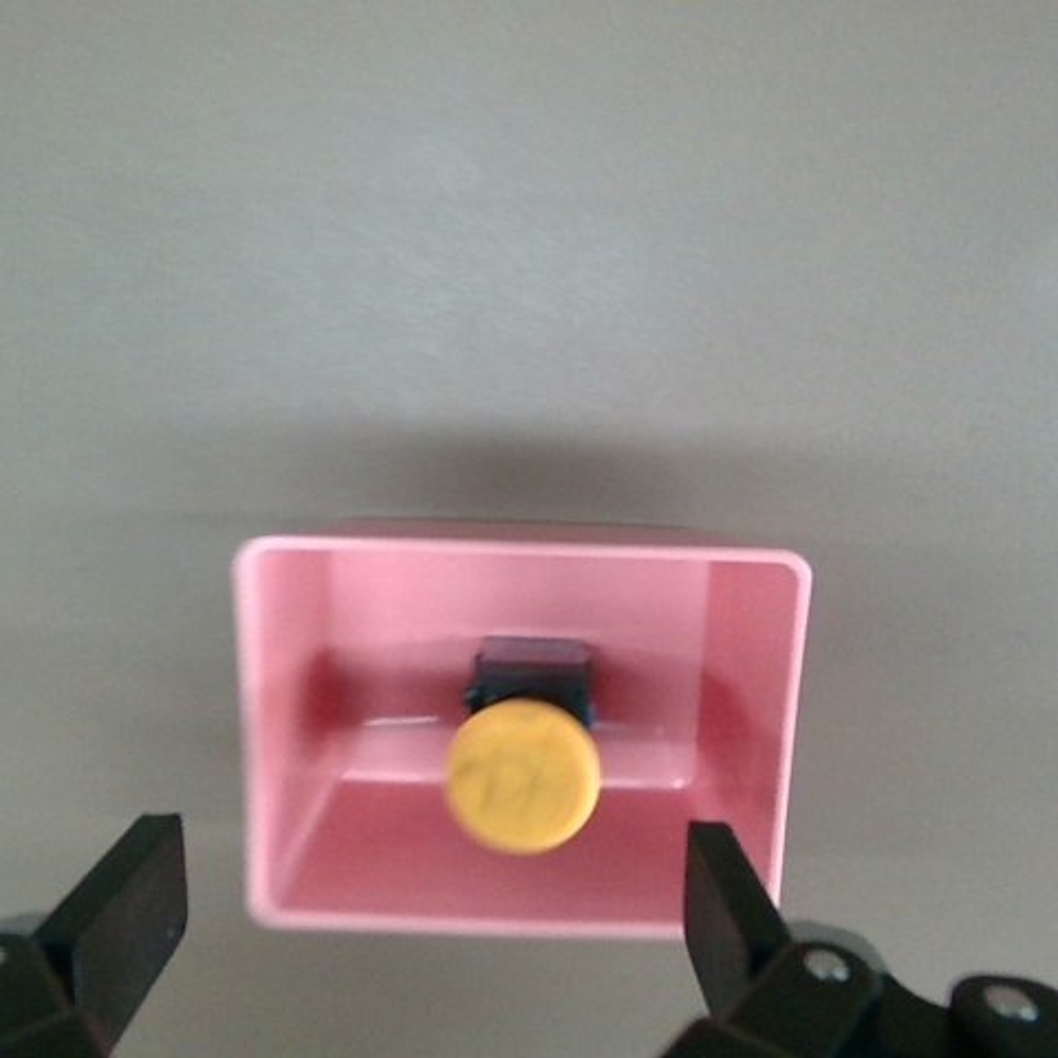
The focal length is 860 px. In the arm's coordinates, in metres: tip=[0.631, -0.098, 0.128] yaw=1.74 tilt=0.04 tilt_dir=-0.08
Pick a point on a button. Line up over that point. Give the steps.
Button: pixel (521, 776)
Spot straight below the gripper: (456, 739)
Gap right in the image: about 0.017 m
Gap up in the image: about -0.008 m
Image right, in the arm's axes = (cos(yaw), sin(yaw)) = (cos(1.74), sin(1.74)) = (-0.168, 0.986)
Image up, in the arm's axes = (-sin(yaw), cos(yaw)) = (-0.986, -0.168)
Move = gap right * image right + gap up * image up = 0.017 * (-0.168, 0.986) + (-0.008) * (-0.986, -0.168) = (0.005, 0.018) m
Goal = tip + move = (0.631, -0.098) + (0.005, 0.018) = (0.636, -0.080) m
Distance to move = sqrt(0.005^2 + 0.018^2) = 0.019 m
Lined up before the move (within 0.02 m)? 0.019 < 0.02, so yes
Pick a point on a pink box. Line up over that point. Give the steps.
Pink box: pixel (270, 726)
Spot straight below the gripper: (456, 739)
Gap right in the image: about -0.051 m
Gap up in the image: about -0.002 m
Image right, in the arm's axes = (cos(yaw), sin(yaw)) = (cos(1.74), sin(1.74)) = (-0.168, 0.986)
Image up, in the arm's axes = (-sin(yaw), cos(yaw)) = (-0.986, -0.168)
Move = gap right * image right + gap up * image up = -0.051 * (-0.168, 0.986) + (-0.002) * (-0.986, -0.168) = (0.011, -0.050) m
Goal = tip + move = (0.631, -0.098) + (0.011, -0.050) = (0.642, -0.148) m
Distance to move = sqrt(0.011^2 + (-0.050)^2) = 0.051 m
Lined up before the move (within 0.02 m)? 0.051 >= 0.02, so no
